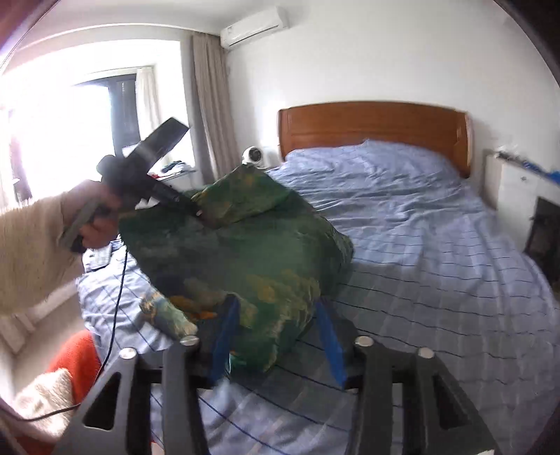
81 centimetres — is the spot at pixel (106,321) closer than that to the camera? yes
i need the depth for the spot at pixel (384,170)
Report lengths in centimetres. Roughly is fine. 122
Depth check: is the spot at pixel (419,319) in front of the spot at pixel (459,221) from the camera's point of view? yes
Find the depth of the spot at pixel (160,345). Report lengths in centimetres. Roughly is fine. 27
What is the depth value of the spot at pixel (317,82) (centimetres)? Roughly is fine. 160
